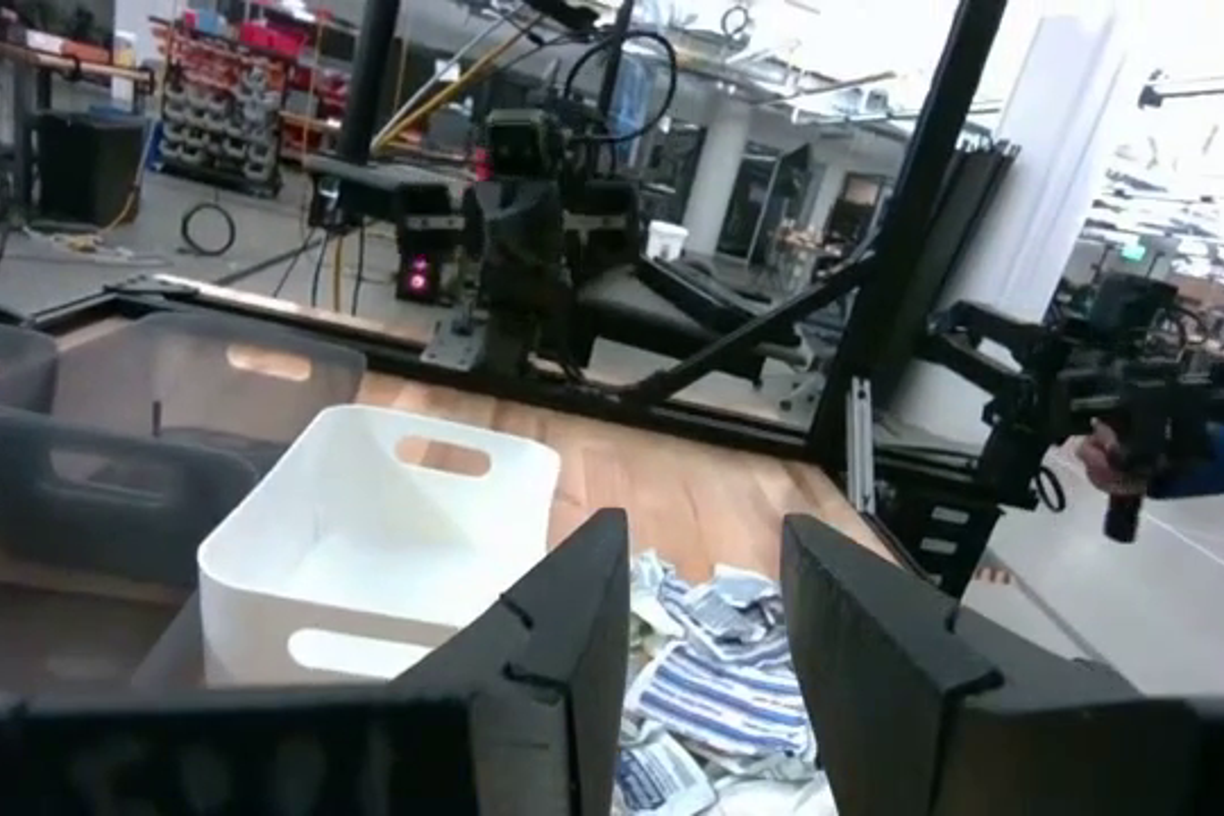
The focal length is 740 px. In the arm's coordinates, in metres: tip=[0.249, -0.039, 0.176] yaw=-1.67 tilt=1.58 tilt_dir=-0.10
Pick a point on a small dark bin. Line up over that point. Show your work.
Small dark bin: at (53, 547)
Where the gripper would land: below the picture
Offset right in the picture ≈ -0.261 m
Offset up in the picture ≈ 0.221 m
Picture right, in the arm's axes = (cos(yaw), sin(yaw)) = (cos(-1.67), sin(-1.67)) = (-0.099, -0.995)
Picture up, in the arm's axes = (-sin(yaw), cos(yaw)) = (0.995, -0.099)
Move = offset right × picture right + offset up × picture up = -0.261 × (-0.099, -0.995) + 0.221 × (0.995, -0.099) = (0.246, 0.238) m
Goal = tip + move = (0.249, -0.039) + (0.246, 0.238) = (0.495, 0.199) m
Distance to move = √(0.246² + 0.238²) = 0.342 m
Lined up to begin with (within 0.02 m)? 0.342 ≥ 0.02, so no
